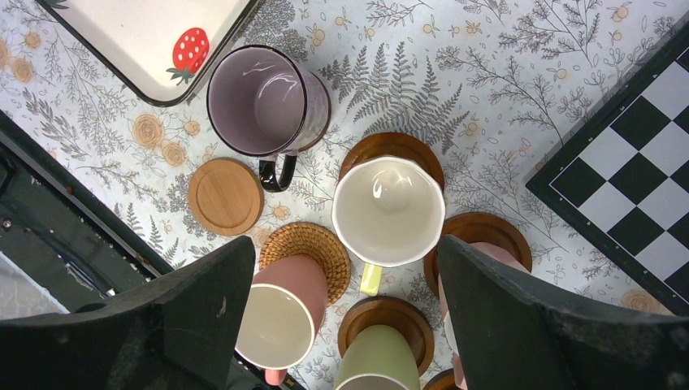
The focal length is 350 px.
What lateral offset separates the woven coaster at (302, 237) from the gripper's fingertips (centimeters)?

Around 5 centimeters left.

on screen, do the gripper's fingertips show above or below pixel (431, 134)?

The gripper's fingertips appear below pixel (431, 134) in the picture.

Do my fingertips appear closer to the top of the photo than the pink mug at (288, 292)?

Yes.

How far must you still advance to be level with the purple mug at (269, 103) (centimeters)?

24 centimeters from the fingertips.

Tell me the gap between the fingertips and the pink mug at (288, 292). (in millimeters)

Around 164 millimeters, I'd say.

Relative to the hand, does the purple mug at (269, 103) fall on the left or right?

I'm going with left.

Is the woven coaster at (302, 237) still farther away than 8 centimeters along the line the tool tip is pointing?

Yes.

